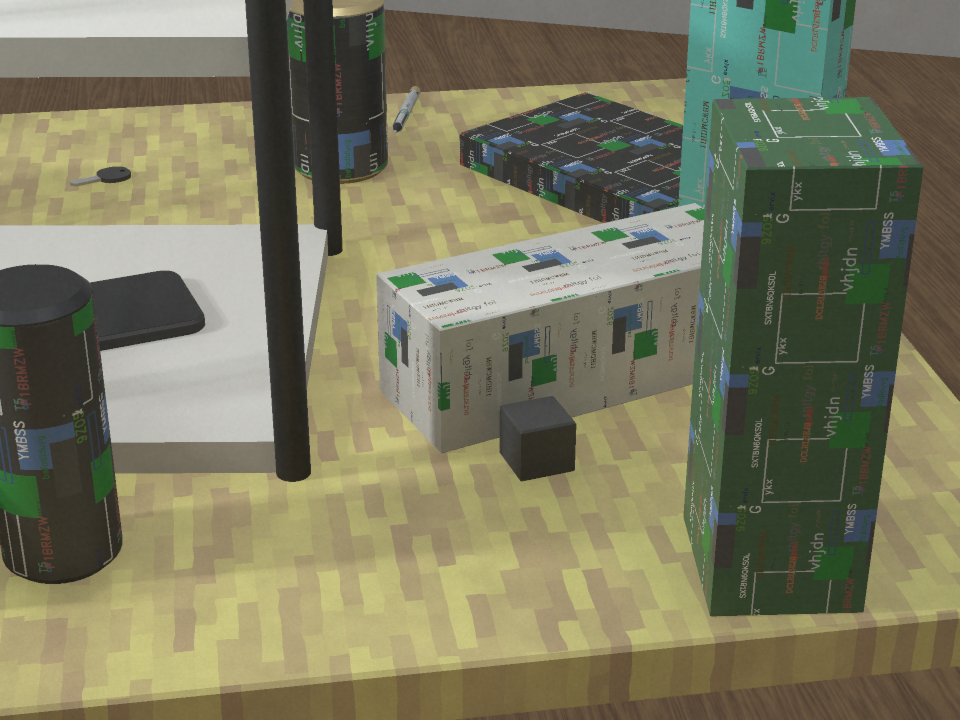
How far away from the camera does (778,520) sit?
0.697m

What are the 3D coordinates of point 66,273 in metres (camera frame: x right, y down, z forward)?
(-0.174, -0.036, 0.708)

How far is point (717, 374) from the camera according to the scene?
690 millimetres

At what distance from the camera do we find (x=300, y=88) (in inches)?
44.10

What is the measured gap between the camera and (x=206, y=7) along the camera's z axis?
75.6 centimetres

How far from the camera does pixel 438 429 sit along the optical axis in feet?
2.732

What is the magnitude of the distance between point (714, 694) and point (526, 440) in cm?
105.0

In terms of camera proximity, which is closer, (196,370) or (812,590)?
(812,590)

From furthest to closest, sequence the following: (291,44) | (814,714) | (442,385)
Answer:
(814,714)
(291,44)
(442,385)

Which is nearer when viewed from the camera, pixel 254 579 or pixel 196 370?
pixel 254 579

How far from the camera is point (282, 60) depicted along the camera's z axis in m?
0.717

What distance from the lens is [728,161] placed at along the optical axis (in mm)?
657

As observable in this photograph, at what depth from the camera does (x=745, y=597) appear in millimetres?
715

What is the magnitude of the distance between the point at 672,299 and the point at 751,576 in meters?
0.199

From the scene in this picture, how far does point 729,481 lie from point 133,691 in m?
0.255

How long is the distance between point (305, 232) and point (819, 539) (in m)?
0.440

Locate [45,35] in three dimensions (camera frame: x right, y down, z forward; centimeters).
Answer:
(-18.6, -13.9, 71.9)
